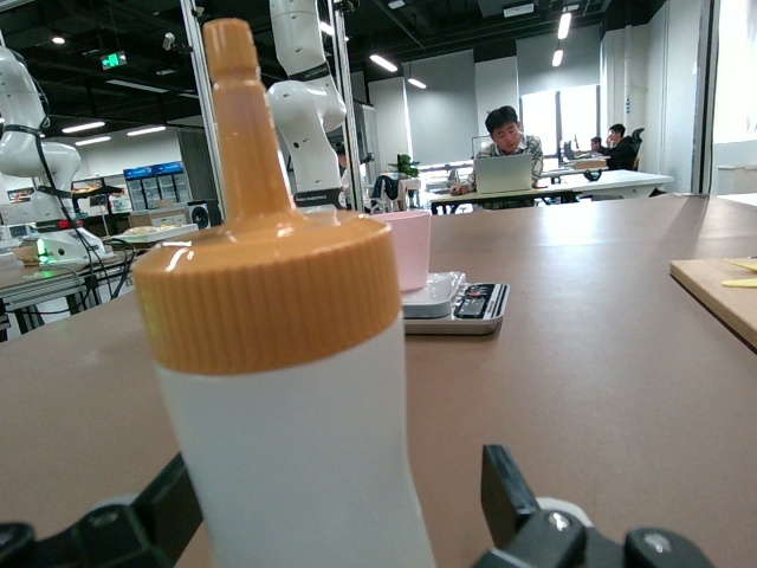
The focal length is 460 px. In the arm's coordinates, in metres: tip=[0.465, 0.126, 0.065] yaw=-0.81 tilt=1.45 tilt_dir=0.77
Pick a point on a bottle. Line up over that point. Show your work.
Bottle: at (285, 392)
Going straight down, the gripper lands: below the picture
Error right in the picture ≈ 0.000 m
Error up in the picture ≈ -0.071 m (as if seen from straight overhead; perspective puts the point's pixel above the landing spot)
Picture right, in the arm's axes = (cos(yaw), sin(yaw)) = (cos(-0.81), sin(-0.81)) = (0.689, -0.724)
Picture up, in the arm's axes = (-sin(yaw), cos(yaw)) = (0.724, 0.689)
Move = error right * picture right + error up * picture up = 0.000 * (0.689, -0.724) + (-0.071) * (0.724, 0.689) = (-0.051, -0.049) m
New position = tip + move = (0.465, 0.126) + (-0.051, -0.049) = (0.414, 0.077) m
Length of the move = sqrt((-0.051)^2 + (-0.049)^2) = 0.071 m
Lined up before the move (within 0.02 m)? 0.071 >= 0.02, so no
